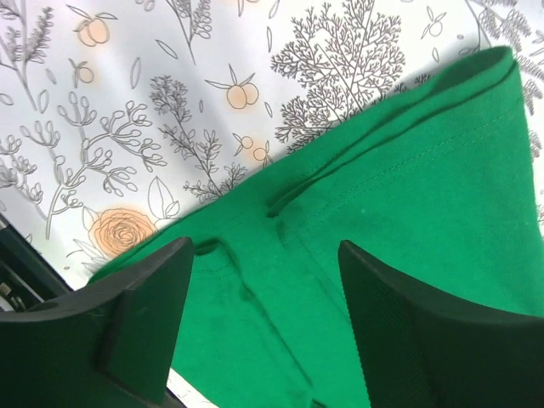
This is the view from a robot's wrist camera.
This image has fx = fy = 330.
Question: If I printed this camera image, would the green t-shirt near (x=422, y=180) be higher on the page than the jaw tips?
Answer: Yes

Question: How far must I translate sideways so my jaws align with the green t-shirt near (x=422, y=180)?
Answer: Right by 0.086 meters

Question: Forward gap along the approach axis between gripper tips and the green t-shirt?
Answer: 0.044 meters

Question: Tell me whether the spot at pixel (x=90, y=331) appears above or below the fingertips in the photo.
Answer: Below

